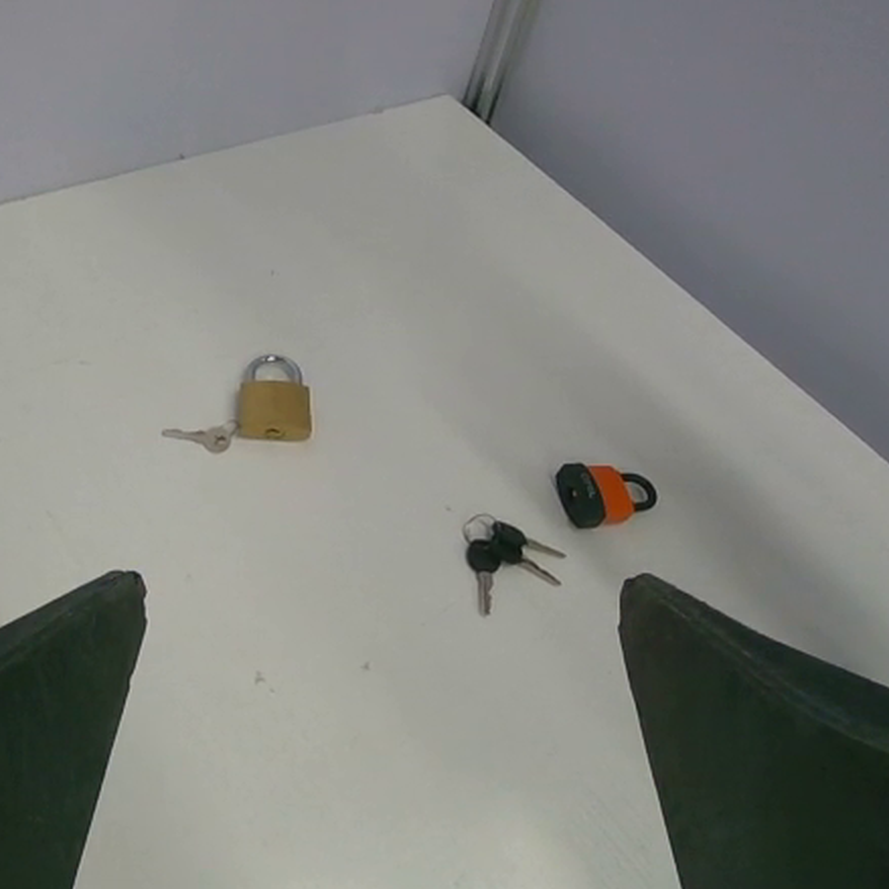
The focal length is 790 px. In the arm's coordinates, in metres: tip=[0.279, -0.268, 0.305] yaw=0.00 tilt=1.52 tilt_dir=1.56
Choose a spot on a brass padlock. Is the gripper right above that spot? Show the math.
Brass padlock: pixel (274, 408)
Spot straight below the gripper: (249, 887)
Error right in the picture ≈ -0.017 m, ignoring height (the point only appears right of the landing spot because of the viewpoint)
Error up in the picture ≈ 0.289 m
Picture right, in the arm's axes = (cos(yaw), sin(yaw)) = (cos(0.00), sin(0.00)) = (1.000, 0.000)
Picture up, in the arm's axes = (-sin(yaw), cos(yaw)) = (0.000, 1.000)
Move = error right · picture right + error up · picture up = -0.017 · (1.000, 0.000) + 0.289 · (0.000, 1.000) = (-0.017, 0.289) m
Goal = tip + move = (0.279, -0.268) + (-0.017, 0.289) = (0.262, 0.021) m
Length of the move = √((-0.017)² + 0.289²) = 0.289 m
Lined up (within 0.02 m)? 0.289 ≥ 0.02, so no
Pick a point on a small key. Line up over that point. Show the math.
Small key: pixel (480, 555)
Spot straight below the gripper: (249, 887)
Error right in the picture ≈ 0.126 m
Error up in the picture ≈ 0.199 m
Picture right, in the arm's axes = (cos(yaw), sin(yaw)) = (cos(0.00), sin(0.00)) = (1.000, 0.000)
Picture up, in the arm's axes = (-sin(yaw), cos(yaw)) = (0.000, 1.000)
Move = error right · picture right + error up · picture up = 0.126 · (1.000, 0.000) + 0.199 · (0.000, 1.000) = (0.126, 0.199) m
Goal = tip + move = (0.279, -0.268) + (0.126, 0.199) = (0.405, -0.069) m
Length of the move = √(0.126² + 0.199²) = 0.236 m
Already lined up (within 0.02 m)? 0.236 ≥ 0.02, so no
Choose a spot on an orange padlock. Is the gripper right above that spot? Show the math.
Orange padlock: pixel (598, 495)
Spot straight below the gripper: (249, 887)
Error right in the picture ≈ 0.207 m
Error up in the picture ≈ 0.246 m
Picture right, in the arm's axes = (cos(yaw), sin(yaw)) = (cos(0.00), sin(0.00)) = (1.000, 0.000)
Picture up, in the arm's axes = (-sin(yaw), cos(yaw)) = (0.000, 1.000)
Move = error right · picture right + error up · picture up = 0.207 · (1.000, 0.000) + 0.246 · (0.000, 1.000) = (0.207, 0.246) m
Goal = tip + move = (0.279, -0.268) + (0.207, 0.246) = (0.486, -0.022) m
Length of the move = √(0.207² + 0.246²) = 0.322 m
Lined up (within 0.02 m)? 0.322 ≥ 0.02, so no
